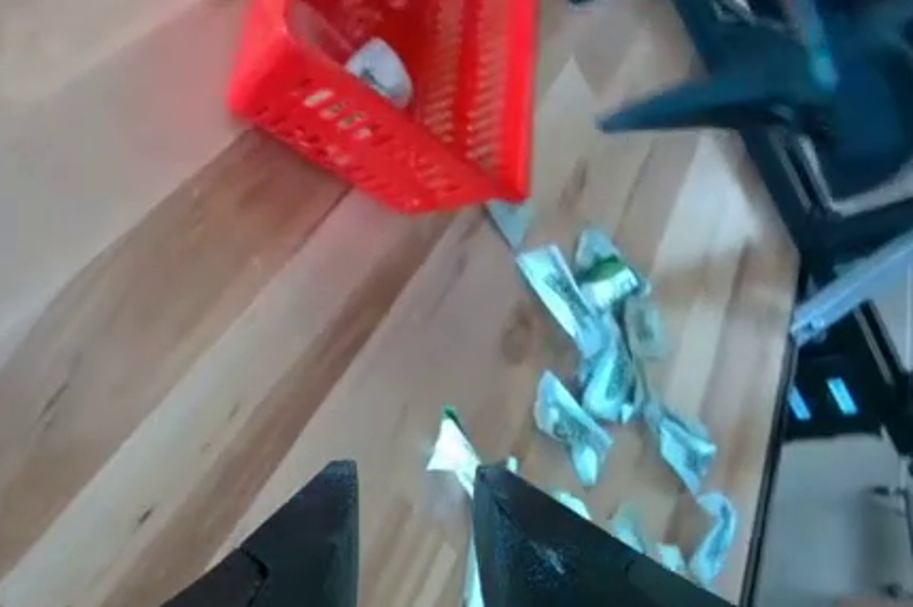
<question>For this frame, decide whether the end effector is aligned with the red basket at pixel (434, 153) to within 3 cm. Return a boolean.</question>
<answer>False</answer>
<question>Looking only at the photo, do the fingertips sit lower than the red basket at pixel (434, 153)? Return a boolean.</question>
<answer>True.</answer>
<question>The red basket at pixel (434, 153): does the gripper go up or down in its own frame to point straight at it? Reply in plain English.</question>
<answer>In gripper coordinates, pointing straight at the red basket at pixel (434, 153) requires the gripper to move up.</answer>
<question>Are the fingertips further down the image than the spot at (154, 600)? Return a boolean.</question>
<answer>False.</answer>
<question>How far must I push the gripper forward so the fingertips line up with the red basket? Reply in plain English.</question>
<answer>Along the tool axis, the red basket sits beyond the tool tip by 15.4 cm.</answer>
